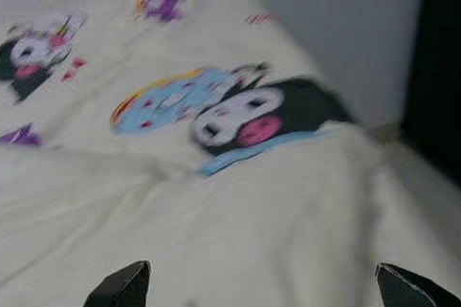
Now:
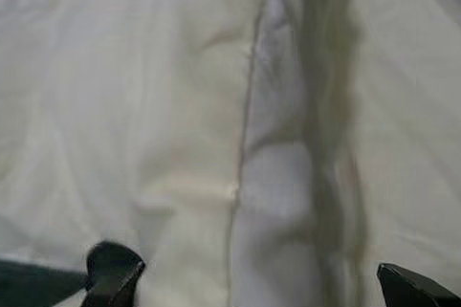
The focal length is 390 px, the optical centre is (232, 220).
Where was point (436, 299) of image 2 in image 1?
on the gripper
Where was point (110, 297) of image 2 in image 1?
on the gripper
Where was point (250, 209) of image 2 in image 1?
out of view
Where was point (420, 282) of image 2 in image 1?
on the gripper
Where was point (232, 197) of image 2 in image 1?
out of view
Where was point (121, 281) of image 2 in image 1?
on the gripper
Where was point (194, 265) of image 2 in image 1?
out of view
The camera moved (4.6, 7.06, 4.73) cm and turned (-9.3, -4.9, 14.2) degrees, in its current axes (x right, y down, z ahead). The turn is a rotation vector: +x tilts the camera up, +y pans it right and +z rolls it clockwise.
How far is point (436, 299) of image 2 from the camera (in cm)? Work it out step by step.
Match in image 1: it moves with the camera, so can't triangulate
Depth ≈ 8.3 cm
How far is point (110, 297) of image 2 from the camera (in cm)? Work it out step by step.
Match in image 1: it moves with the camera, so can't triangulate
Depth ≈ 8.3 cm
